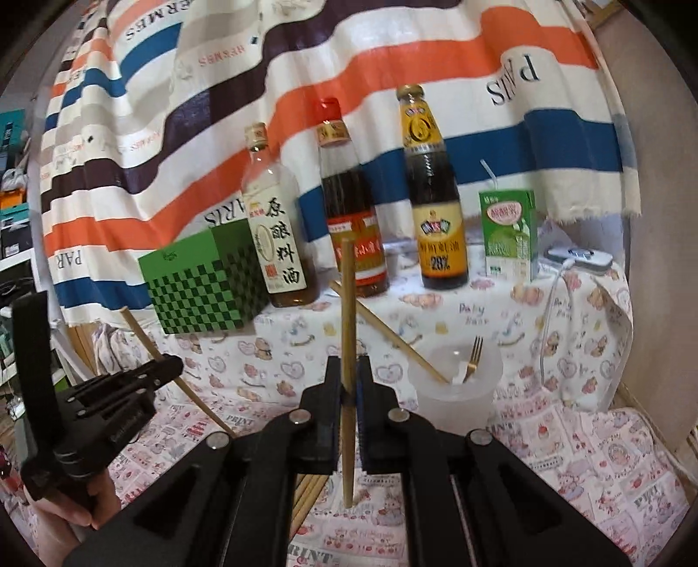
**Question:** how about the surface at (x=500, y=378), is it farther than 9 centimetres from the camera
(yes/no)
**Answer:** yes

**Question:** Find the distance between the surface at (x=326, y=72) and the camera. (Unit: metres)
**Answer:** ~0.275 metres

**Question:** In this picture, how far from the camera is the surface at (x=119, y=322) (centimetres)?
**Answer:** ~39.8 centimetres

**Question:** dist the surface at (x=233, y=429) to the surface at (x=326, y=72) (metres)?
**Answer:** ~0.526 metres

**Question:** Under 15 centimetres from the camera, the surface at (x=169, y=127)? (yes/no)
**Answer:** no

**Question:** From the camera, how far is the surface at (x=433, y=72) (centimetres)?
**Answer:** ~23.0 centimetres

